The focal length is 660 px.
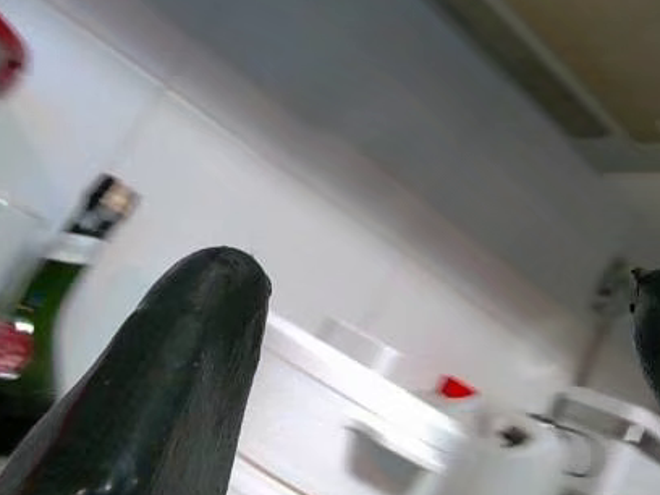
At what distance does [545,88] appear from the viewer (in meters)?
0.732

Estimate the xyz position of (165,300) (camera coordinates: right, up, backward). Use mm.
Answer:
(-19, -6, -77)

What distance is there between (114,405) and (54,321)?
1.471ft

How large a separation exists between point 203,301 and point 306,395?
31.8cm

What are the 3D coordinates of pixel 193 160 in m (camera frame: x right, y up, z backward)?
(-0.120, 0.077, -0.586)

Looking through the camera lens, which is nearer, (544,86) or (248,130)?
(248,130)

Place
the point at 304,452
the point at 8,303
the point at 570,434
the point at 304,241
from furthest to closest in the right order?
1. the point at 570,434
2. the point at 304,241
3. the point at 8,303
4. the point at 304,452

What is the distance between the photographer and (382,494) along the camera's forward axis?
1.269ft

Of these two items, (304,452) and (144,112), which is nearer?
(304,452)

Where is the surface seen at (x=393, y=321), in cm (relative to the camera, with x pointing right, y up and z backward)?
(6.9, -7.9, -70.3)

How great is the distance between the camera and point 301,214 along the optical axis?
0.637 metres

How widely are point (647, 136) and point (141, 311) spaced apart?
2.444 ft

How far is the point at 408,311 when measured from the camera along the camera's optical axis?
0.711 metres

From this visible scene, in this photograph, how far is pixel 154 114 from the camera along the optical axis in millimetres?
570

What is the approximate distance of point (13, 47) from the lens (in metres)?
0.370

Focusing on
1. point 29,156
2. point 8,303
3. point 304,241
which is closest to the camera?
point 8,303

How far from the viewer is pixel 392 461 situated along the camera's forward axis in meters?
0.384

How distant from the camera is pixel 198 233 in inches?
23.30

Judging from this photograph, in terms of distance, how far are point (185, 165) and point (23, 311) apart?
18.9 cm

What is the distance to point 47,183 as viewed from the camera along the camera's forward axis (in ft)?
1.764

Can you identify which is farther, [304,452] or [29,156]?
[29,156]

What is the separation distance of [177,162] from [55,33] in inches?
5.41

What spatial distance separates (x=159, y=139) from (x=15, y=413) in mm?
244
